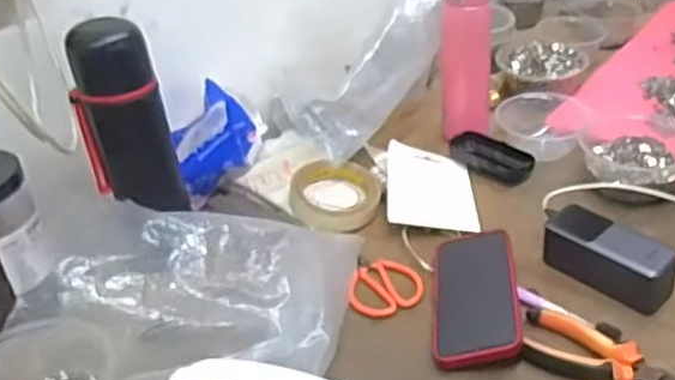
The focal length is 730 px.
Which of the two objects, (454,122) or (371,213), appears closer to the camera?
(371,213)

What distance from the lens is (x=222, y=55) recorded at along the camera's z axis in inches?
35.37

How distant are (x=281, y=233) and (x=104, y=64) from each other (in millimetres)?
211

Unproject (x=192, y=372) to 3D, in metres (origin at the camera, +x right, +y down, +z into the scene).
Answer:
(-0.098, 0.128, 0.557)

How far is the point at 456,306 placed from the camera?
680 mm

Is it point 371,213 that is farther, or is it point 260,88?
point 260,88

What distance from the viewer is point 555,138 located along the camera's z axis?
35.11 inches

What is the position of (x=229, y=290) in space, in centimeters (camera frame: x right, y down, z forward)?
(-9.0, 8.8, 68.3)

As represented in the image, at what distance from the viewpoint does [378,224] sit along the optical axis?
79.2cm

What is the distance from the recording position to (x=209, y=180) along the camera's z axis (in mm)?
874

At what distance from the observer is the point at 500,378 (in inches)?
24.22

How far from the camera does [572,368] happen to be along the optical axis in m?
0.606

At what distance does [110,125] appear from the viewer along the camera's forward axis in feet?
2.339

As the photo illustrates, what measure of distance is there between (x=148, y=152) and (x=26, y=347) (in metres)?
0.202

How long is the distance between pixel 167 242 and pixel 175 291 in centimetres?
4.4

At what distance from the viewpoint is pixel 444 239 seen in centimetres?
76.7

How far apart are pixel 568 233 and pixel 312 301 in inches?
9.93

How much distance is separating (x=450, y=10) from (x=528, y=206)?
256 millimetres

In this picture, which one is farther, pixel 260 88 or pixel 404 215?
pixel 260 88

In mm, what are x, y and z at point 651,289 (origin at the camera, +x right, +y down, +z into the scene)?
(292, 94, 640)

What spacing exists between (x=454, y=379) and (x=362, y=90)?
1.225 feet
